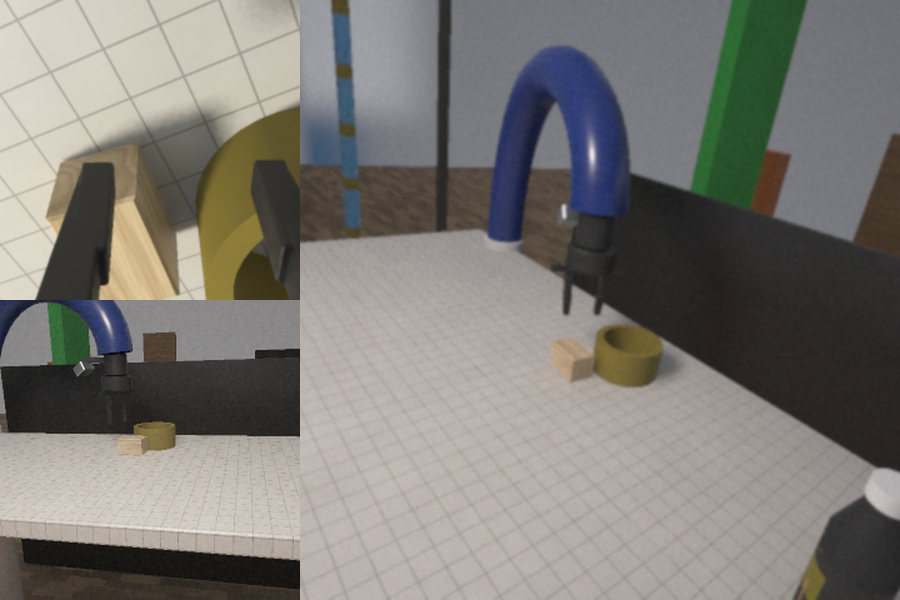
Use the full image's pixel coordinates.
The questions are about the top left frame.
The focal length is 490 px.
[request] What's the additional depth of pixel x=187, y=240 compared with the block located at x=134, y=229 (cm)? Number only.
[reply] 5.4
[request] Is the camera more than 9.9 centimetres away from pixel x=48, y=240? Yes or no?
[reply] Yes.
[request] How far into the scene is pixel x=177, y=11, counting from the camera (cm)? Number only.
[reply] 17.2
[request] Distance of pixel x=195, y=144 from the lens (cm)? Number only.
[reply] 20.4
